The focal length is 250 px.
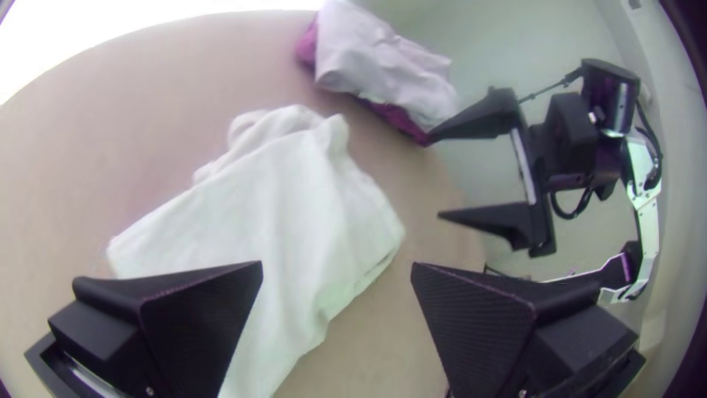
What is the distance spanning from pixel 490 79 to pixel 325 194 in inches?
62.90

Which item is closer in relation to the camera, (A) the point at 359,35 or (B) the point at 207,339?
(B) the point at 207,339

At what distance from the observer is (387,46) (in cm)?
34.9

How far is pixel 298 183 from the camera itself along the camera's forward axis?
21.2 cm

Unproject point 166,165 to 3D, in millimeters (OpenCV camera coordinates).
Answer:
(-151, -35, 190)

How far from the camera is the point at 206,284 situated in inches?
2.51

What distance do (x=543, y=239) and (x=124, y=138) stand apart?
36.6 cm

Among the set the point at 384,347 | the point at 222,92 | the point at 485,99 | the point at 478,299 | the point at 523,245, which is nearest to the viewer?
the point at 478,299

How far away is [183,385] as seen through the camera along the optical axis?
0.154ft

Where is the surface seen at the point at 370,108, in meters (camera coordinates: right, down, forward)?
(0.059, -0.163, 0.410)

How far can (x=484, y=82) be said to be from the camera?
4.146ft

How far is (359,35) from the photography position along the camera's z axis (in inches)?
12.42

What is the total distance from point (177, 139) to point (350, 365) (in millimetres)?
305

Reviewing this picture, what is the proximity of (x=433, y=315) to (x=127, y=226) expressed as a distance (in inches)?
8.66

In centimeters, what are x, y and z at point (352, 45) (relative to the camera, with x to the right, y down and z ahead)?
(2.3, -21.6, 29.7)

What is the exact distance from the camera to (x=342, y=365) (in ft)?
0.812

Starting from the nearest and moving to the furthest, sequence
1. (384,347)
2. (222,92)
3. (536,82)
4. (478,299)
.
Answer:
(478,299), (222,92), (384,347), (536,82)

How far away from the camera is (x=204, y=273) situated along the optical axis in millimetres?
69

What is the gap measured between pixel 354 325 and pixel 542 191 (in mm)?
244

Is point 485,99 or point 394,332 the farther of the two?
point 394,332

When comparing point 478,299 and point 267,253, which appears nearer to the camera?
point 478,299

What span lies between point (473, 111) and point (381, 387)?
0.344 metres

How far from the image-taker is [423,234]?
0.423 m
